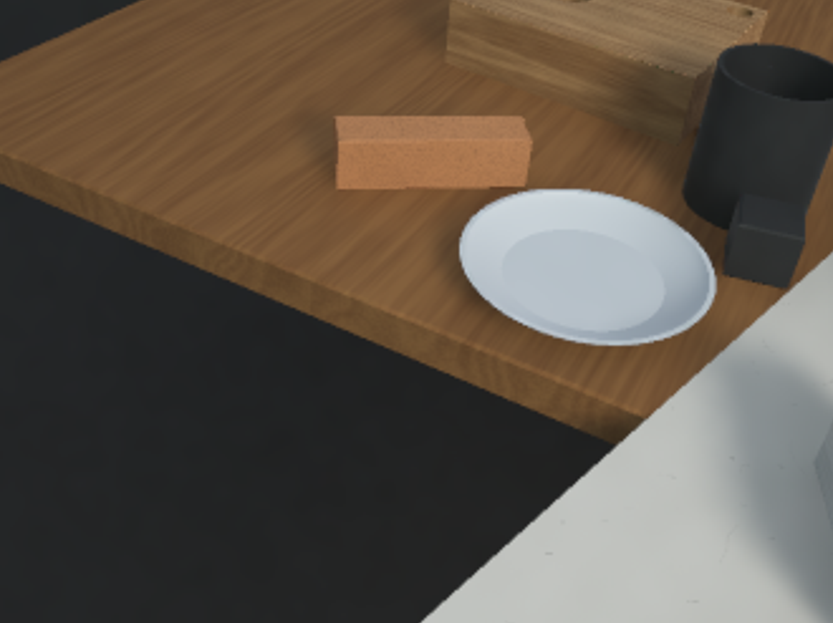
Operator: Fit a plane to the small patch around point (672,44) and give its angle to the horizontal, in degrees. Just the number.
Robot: 0
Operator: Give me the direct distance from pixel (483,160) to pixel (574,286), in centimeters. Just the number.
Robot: 11.4
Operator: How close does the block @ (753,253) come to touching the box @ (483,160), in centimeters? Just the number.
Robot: 13.0
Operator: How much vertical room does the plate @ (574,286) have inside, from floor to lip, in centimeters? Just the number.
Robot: 1.3
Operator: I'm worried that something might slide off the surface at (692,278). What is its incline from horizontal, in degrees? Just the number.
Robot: 32
